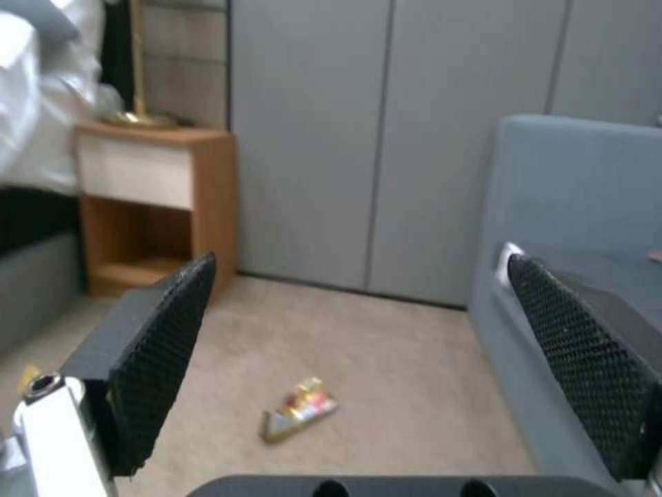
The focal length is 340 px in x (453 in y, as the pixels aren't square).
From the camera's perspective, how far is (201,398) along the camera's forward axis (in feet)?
2.565

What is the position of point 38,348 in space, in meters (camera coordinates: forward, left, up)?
(0.878, 0.774, -0.195)

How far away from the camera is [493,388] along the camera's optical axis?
88.7 cm

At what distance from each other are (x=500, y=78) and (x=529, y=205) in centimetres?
31.9

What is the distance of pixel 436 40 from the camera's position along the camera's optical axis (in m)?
1.043

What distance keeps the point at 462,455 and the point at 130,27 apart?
1.376 m

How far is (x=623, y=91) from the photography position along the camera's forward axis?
999 mm

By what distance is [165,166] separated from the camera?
96.3 cm

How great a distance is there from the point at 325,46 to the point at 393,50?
0.726 ft

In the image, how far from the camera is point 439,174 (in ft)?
3.724

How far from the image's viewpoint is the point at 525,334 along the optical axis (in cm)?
77.2

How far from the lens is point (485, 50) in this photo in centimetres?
103.1

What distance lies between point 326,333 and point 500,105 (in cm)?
77.4

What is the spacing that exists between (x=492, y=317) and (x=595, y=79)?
62.9cm

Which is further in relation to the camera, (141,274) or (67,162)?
(141,274)

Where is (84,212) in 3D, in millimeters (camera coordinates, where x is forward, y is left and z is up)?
(1028, 764, 87)

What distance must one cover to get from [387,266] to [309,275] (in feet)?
0.968

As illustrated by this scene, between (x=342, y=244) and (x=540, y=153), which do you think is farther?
(x=342, y=244)

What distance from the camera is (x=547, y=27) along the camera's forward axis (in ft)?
3.261

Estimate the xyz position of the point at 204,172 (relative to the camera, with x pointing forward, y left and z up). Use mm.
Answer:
(1019, 387, 177)
